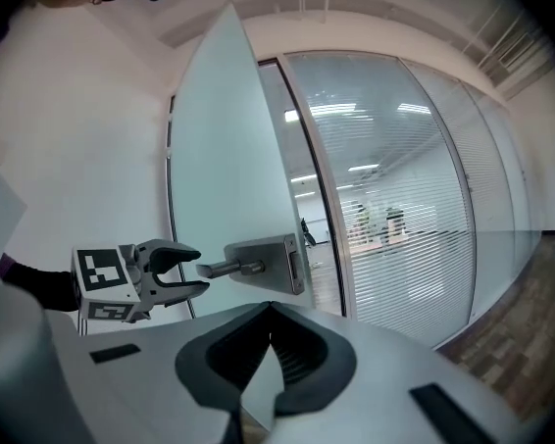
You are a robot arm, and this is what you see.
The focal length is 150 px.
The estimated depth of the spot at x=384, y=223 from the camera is 700mm.
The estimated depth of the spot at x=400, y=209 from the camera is 696mm.
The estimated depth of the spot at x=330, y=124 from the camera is 749mm.
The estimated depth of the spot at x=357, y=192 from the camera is 723mm.
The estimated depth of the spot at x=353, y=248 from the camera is 704mm.
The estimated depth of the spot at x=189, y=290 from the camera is 185mm.
